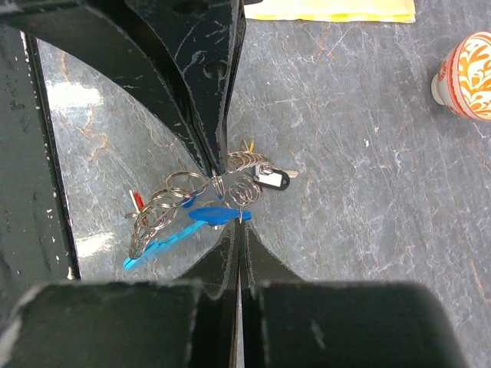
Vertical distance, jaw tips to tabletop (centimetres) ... 16.5
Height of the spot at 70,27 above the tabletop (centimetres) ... 22.9
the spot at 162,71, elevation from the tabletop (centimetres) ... 20.7
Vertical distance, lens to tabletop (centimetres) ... 30.5
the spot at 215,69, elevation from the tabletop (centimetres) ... 21.4
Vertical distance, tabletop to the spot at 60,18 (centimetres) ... 23.3
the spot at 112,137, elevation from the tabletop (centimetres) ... 0.0
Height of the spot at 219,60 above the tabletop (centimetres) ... 21.9
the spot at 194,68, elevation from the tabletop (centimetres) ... 21.4
